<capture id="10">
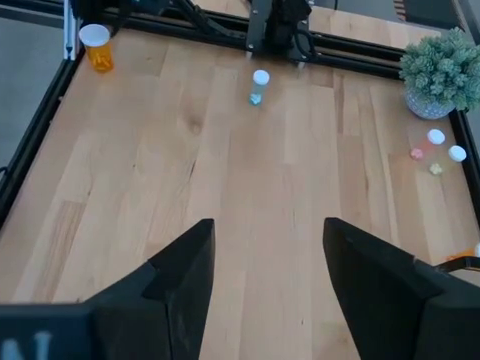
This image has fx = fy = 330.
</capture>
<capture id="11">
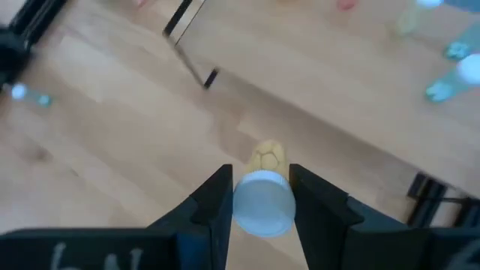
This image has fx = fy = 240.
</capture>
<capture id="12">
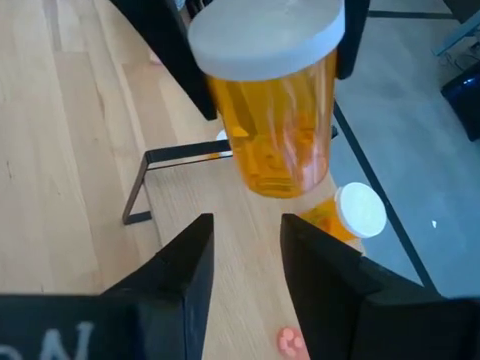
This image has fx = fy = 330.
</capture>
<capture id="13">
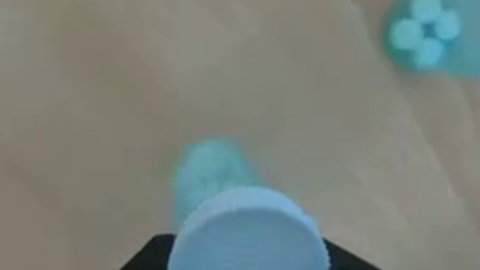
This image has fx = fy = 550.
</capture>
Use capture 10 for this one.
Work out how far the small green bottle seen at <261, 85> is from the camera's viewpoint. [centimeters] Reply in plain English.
Measured from the camera, the small green bottle seen at <261, 85> is 54.1 centimeters away.
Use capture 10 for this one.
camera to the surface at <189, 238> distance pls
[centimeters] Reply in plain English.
The surface at <189, 238> is at a depth of 8.6 centimeters.
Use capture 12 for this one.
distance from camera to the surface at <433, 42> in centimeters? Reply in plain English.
From where the picture was taken, the surface at <433, 42> is about 278.9 centimeters away.
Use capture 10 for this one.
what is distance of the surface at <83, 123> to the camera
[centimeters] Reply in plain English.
The camera is separated from the surface at <83, 123> by 51.8 centimeters.
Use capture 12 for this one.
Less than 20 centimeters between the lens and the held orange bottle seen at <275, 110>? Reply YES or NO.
YES.
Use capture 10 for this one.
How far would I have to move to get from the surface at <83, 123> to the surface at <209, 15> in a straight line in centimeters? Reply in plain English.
Measured in 3D, the distance from the surface at <83, 123> to the surface at <209, 15> is 33.5 centimeters.
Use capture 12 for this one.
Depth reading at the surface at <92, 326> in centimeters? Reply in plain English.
The surface at <92, 326> has a depth from the camera of 3.3 centimeters.
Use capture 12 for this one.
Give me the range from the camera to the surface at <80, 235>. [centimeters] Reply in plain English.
The z-distance from the camera to the surface at <80, 235> is 36.1 centimeters.
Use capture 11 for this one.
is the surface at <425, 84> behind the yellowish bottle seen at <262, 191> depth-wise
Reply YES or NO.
YES.
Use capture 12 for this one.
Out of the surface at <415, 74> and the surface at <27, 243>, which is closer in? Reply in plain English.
In the depth comparison of the surface at <415, 74> and the surface at <27, 243>, the closer one is the surface at <27, 243>.
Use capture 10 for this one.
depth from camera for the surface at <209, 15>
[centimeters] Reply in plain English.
The surface at <209, 15> appears at a camera distance of 65.2 centimeters.
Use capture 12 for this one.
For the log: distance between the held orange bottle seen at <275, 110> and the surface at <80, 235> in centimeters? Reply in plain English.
The distance of the held orange bottle seen at <275, 110> from the surface at <80, 235> is about 33.7 centimeters.
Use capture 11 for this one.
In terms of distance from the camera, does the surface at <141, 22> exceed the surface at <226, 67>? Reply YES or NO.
YES.
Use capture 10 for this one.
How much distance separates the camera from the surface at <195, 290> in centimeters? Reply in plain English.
The camera sees the surface at <195, 290> at a depth of 7.4 centimeters.
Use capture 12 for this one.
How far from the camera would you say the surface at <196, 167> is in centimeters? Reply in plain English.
The surface at <196, 167> sits 29.2 centimeters from the camera.
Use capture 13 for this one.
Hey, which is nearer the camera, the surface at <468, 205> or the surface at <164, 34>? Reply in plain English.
Between the surface at <468, 205> and the surface at <164, 34>, the one that comes first in depth is the surface at <164, 34>.
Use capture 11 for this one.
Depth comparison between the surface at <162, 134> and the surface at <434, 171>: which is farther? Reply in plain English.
Measured from the camera, the farther of the surface at <162, 134> and the surface at <434, 171> is the surface at <162, 134>.
